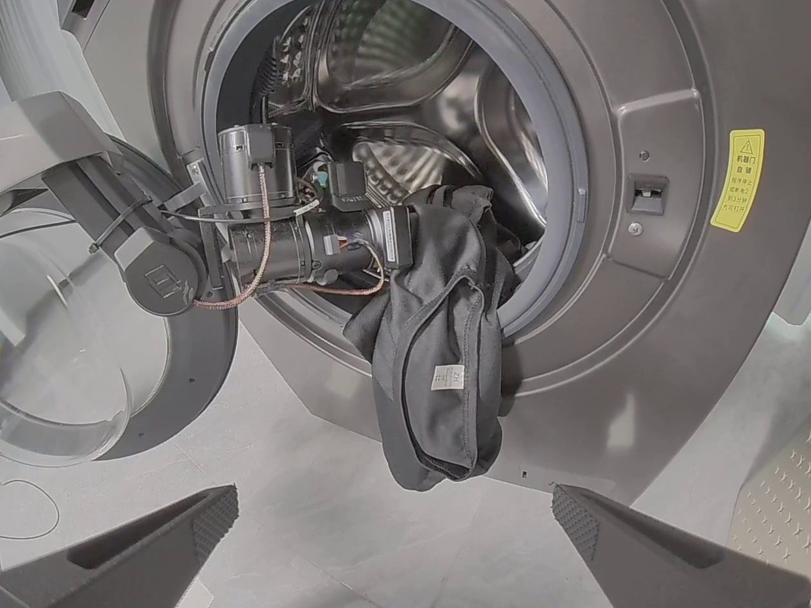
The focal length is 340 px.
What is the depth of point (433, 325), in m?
0.278
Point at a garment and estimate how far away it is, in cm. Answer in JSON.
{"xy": [432, 336], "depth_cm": 27.9}
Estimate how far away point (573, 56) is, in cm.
12.0
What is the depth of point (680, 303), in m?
0.169
